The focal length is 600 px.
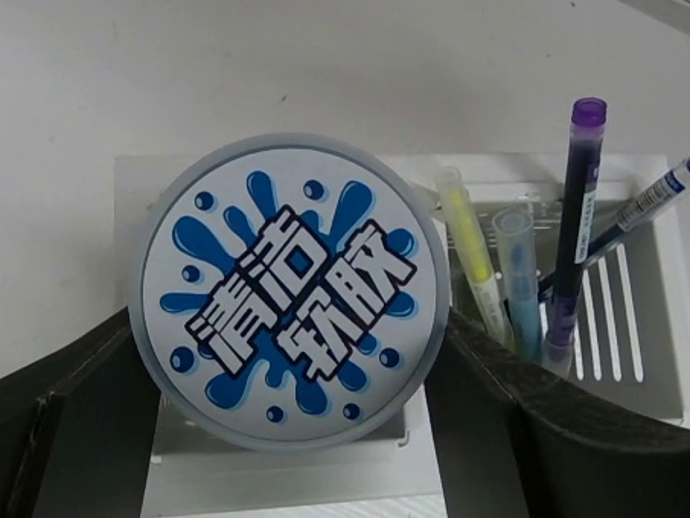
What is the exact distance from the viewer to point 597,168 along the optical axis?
0.20 metres

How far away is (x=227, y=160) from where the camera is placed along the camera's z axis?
0.11m

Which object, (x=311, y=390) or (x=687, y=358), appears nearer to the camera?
(x=311, y=390)

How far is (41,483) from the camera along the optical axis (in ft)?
0.26

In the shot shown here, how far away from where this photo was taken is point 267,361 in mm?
114

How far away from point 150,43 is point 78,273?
0.13m

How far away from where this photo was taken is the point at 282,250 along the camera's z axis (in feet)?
0.37

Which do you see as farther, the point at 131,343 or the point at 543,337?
the point at 543,337

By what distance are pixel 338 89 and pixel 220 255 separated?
9.60 inches

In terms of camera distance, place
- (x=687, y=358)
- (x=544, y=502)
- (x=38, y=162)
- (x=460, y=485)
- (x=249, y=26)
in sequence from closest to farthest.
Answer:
(x=544, y=502) → (x=460, y=485) → (x=687, y=358) → (x=38, y=162) → (x=249, y=26)

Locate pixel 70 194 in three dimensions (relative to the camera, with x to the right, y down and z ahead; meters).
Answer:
(-0.143, -0.034, 0.303)

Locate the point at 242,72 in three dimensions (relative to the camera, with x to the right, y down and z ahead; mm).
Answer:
(-57, -104, 329)

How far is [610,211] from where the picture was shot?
0.21 meters

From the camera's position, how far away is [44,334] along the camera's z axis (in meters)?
0.29

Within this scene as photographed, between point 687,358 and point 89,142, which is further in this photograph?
point 89,142

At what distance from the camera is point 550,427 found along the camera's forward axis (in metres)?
0.07

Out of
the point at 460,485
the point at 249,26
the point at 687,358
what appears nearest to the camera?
the point at 460,485

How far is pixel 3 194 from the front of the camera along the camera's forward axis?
11.73 inches

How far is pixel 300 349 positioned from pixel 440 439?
38 millimetres

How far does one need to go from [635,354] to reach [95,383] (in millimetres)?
176

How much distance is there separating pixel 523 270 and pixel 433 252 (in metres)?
0.10

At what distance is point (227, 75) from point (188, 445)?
0.22m

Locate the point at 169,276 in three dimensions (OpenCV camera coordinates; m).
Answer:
(-0.033, 0.003, 0.112)
